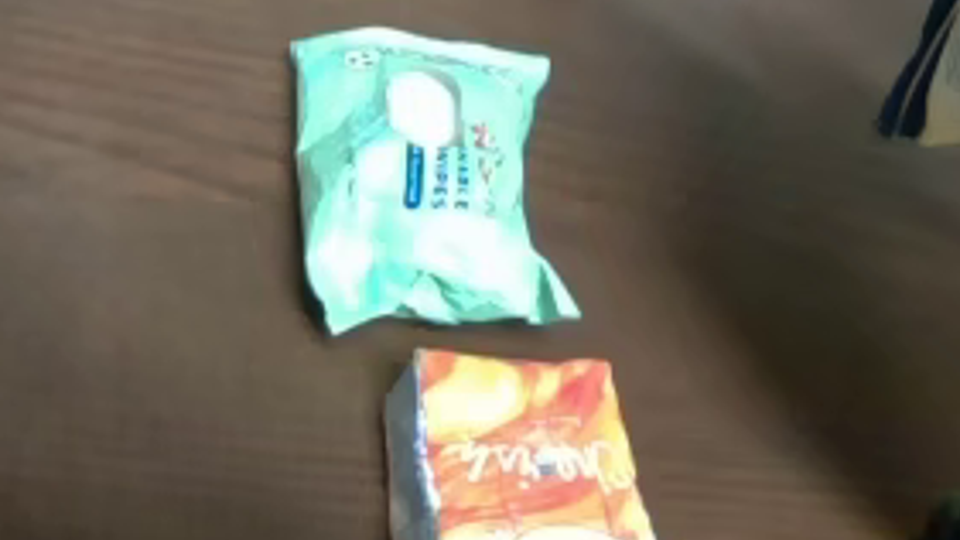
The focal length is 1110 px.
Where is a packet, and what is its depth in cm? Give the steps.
Position in the image: (415, 107)
Endpoints: (298, 184), (520, 172)
Apparent size = √((520 − 298)² + (184 − 172)²) = 222 px
Real size ≈ 6.2 cm
Distance = focal length × real size / apparent size = 1110 × 6.2 / 222 = 31.0 cm
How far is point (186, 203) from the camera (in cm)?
31.4
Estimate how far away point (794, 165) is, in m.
0.40
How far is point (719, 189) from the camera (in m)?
0.38
